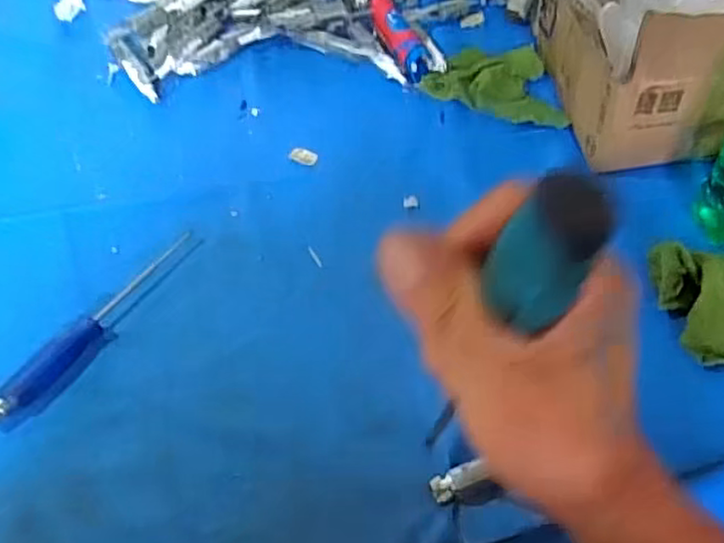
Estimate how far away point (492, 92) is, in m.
0.659
